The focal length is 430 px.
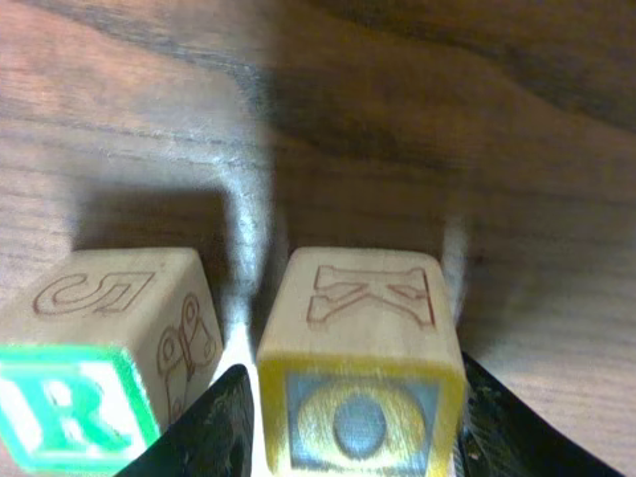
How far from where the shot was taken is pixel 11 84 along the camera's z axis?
0.079 meters

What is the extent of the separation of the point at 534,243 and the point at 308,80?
0.052 meters

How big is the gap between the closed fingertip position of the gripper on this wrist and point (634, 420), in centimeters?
7.1

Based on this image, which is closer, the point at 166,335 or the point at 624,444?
the point at 166,335

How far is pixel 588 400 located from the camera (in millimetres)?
96

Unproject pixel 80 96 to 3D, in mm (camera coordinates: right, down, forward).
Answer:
(-43, -26, 78)

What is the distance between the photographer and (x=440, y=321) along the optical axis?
0.217ft

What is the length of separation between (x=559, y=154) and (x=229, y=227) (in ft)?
0.204

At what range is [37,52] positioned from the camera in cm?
7.5

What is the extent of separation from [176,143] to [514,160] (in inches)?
2.40

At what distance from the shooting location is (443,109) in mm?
71

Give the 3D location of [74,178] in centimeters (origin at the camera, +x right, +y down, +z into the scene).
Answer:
(-4.8, -1.2, 8.6)

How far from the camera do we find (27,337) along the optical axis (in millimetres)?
69

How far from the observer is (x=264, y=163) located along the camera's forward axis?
0.080m

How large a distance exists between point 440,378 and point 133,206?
6.6cm

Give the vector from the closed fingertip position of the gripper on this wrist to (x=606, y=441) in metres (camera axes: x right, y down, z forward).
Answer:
(0.067, 0.015, 0.007)

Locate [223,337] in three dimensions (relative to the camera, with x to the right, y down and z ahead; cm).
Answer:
(-2.2, 2.3, 10.0)

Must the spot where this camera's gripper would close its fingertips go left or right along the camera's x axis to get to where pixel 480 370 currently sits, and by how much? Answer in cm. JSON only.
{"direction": "right", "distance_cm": 2.7}

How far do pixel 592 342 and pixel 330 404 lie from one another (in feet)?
0.204

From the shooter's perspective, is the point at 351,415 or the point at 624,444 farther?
the point at 624,444

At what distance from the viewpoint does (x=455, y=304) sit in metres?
0.089

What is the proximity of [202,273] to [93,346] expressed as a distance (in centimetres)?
2.8

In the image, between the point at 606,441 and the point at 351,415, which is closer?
the point at 351,415

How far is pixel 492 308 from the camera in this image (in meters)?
0.088
